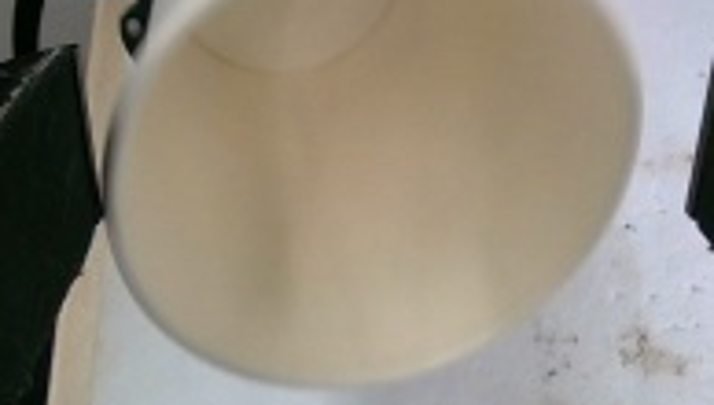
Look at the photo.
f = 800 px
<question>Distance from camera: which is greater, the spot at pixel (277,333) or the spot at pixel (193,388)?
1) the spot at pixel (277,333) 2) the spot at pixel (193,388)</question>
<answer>2)</answer>
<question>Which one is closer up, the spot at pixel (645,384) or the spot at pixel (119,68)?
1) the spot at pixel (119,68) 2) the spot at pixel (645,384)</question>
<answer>2)</answer>
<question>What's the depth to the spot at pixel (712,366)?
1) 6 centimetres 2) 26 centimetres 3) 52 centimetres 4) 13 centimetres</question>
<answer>2)</answer>
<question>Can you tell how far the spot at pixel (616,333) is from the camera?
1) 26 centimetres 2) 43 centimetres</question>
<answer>1)</answer>
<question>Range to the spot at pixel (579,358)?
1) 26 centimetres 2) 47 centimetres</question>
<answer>1)</answer>
